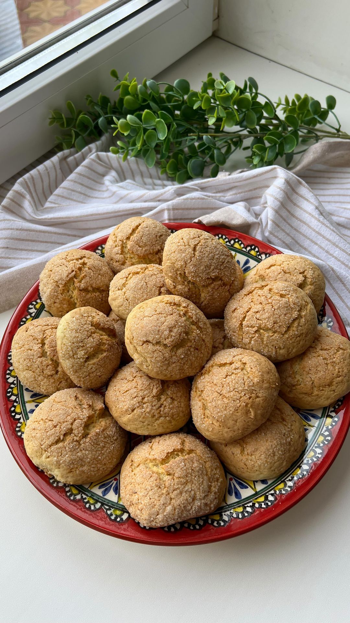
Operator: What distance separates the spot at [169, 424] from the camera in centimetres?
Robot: 49.4
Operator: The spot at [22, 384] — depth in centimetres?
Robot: 53.9
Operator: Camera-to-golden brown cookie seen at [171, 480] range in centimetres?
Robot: 46.8
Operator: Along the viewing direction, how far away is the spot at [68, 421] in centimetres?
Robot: 48.8
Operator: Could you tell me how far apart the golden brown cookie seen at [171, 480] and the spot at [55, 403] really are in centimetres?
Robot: 10.5
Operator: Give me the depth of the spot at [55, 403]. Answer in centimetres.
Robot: 50.1
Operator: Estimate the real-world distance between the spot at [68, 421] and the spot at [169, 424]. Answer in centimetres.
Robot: 7.4
